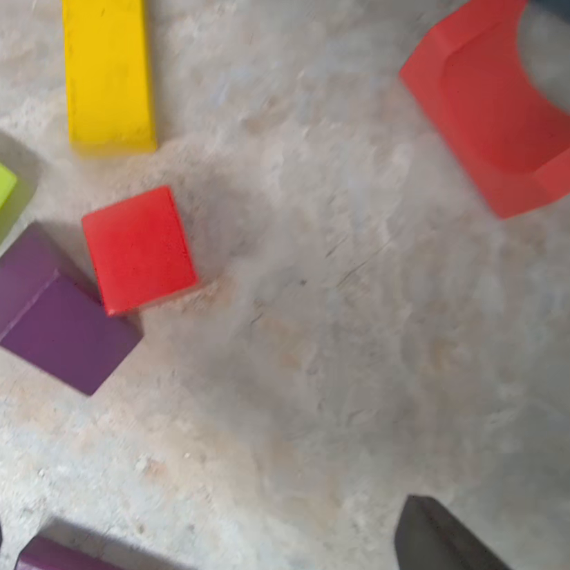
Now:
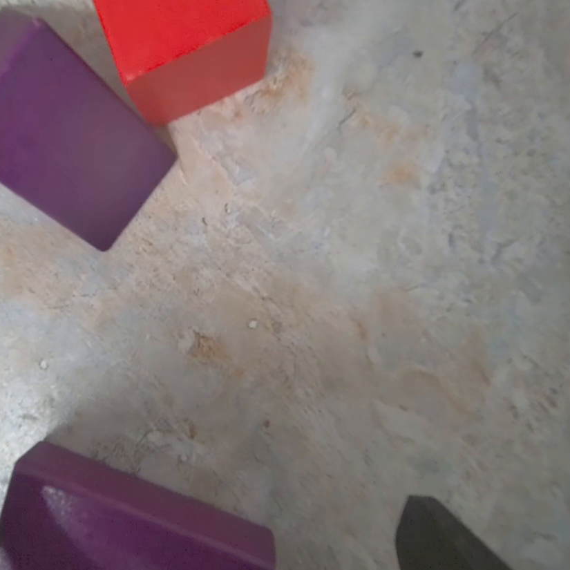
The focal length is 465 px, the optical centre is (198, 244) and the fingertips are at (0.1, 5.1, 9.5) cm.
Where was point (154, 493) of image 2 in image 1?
out of view
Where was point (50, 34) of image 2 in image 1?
[62, 260]
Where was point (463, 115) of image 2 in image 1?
[330, 325]
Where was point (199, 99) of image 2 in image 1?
[159, 300]
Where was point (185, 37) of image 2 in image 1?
[146, 292]
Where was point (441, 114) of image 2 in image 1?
[316, 323]
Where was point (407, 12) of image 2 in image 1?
[298, 254]
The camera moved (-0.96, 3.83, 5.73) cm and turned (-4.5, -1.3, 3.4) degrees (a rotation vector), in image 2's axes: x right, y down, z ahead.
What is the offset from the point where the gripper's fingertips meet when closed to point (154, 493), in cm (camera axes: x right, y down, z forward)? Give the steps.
In image 1: out of view, so can't triangulate
Depth by eye ≈ 10.4 cm
Right of the camera ≈ -1.0 cm
Down from the camera ≈ 5.2 cm
Offset = (right, down, depth) − fingertips = (-1.0, 5.2, 10.4) − (0.1, 5.1, 9.5) = (-1.1, 0.1, 0.9) cm
Is that point where the fingertips would close? maybe
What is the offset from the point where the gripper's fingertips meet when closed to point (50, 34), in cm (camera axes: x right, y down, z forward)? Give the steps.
In image 1: (62, 260)
Lens distortion: small, but non-square pixels can throw off triangulation
Depth by eye ≈ 8.8 cm
Right of the camera ≈ -2.8 cm
Down from the camera ≈ -3.7 cm
Offset = (right, down, depth) − fingertips = (-2.8, -3.7, 8.8) − (0.1, 5.1, 9.5) = (-2.9, -8.8, -0.7) cm
Is that point where the fingertips would close? no
